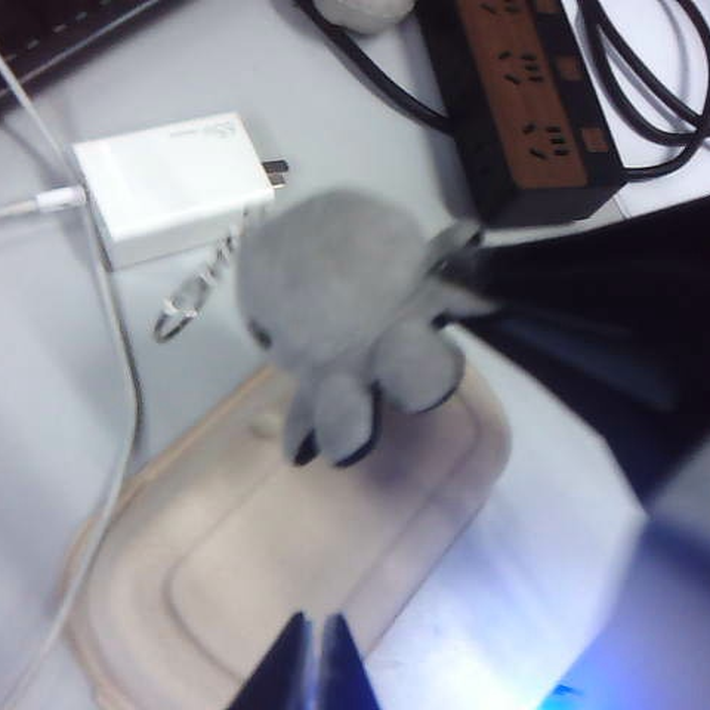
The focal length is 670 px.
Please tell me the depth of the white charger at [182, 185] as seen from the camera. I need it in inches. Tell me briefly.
Somewhere near 10.4 inches.

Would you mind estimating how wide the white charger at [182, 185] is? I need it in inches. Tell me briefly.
Around 2.6 inches, I'd say.

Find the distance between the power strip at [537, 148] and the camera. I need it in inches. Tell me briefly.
I'd say 12.7 inches.

